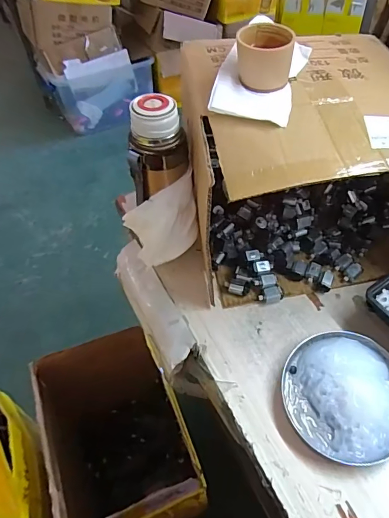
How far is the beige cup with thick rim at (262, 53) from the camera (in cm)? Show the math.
Edges: (265, 22), (265, 93)
Real size: about 8.1 cm
Size in the image = 93 - 22 = 71 px
Focal length: about 400 px
Depth = focal length * real size / size in the image = 400 * 8.1 / 71 = 45.6 cm
